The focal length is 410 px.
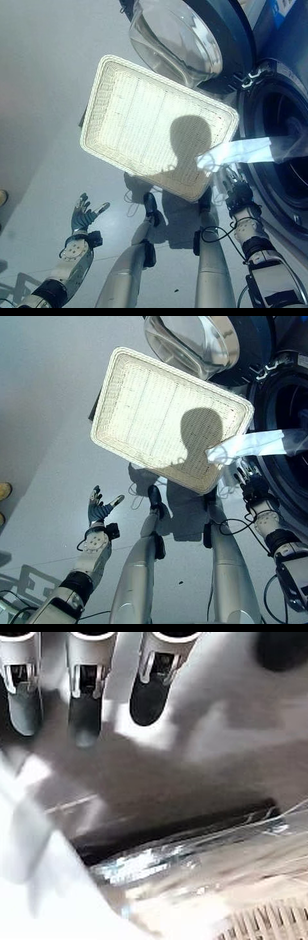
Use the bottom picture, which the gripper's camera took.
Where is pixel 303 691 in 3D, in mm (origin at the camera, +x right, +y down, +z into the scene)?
(174, -112, 601)

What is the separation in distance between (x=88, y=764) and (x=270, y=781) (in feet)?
0.76

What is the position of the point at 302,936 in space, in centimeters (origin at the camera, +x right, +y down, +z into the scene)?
(7.4, 7.9, 23.6)

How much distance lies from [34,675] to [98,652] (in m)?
0.03

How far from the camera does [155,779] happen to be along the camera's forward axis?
1.769 feet

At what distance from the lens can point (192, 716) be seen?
1.858 feet

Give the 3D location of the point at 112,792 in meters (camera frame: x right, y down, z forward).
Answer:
(-0.050, 0.007, 0.519)

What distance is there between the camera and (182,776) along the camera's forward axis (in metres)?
0.55

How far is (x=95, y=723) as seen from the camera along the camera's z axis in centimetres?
16.9

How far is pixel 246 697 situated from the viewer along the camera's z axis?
585 mm

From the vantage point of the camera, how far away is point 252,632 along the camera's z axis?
59.3 cm

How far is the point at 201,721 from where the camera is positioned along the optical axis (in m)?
0.57

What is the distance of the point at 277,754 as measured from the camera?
591 mm

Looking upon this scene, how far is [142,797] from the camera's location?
1.736 ft
